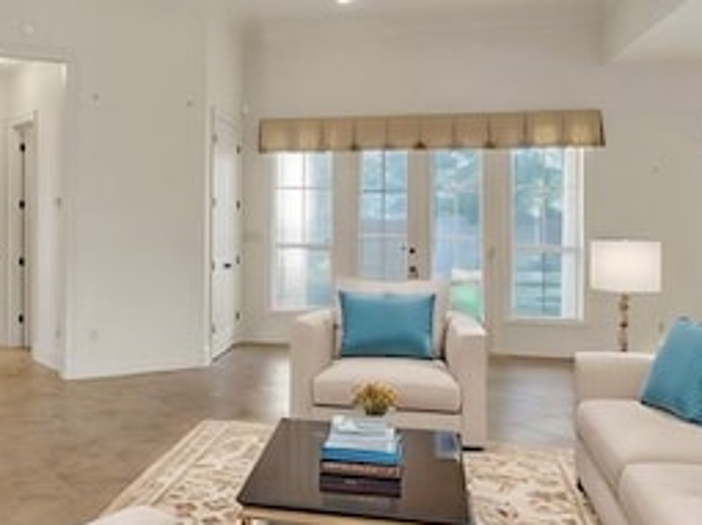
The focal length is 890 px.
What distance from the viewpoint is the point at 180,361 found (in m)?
7.26

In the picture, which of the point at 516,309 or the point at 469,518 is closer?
the point at 469,518

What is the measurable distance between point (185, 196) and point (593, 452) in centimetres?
422

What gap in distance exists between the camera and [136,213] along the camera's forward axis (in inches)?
274

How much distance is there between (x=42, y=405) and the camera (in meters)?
5.71

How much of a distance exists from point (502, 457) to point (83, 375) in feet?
10.9

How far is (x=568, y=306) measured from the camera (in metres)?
8.62

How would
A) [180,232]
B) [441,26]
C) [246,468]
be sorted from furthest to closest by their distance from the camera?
[441,26], [180,232], [246,468]

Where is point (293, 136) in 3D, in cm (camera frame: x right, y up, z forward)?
(-58, 120, 853)

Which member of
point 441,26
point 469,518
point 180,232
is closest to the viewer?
point 469,518

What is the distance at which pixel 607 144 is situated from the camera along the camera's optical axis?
842cm

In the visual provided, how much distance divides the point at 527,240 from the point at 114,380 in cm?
405

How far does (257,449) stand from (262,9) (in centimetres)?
424

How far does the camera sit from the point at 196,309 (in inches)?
288

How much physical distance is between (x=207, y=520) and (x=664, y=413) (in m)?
1.89

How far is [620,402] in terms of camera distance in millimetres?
4178

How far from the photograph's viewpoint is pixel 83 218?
262 inches

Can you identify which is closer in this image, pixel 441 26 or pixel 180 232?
pixel 180 232

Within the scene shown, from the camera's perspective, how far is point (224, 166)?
26.2 ft

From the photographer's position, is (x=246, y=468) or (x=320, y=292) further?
(x=320, y=292)

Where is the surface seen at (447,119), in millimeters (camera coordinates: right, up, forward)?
(808, 1295, 8408)

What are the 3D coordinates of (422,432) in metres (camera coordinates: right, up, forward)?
(0.27, -0.72, 3.92)

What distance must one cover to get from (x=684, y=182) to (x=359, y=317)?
4.40 m
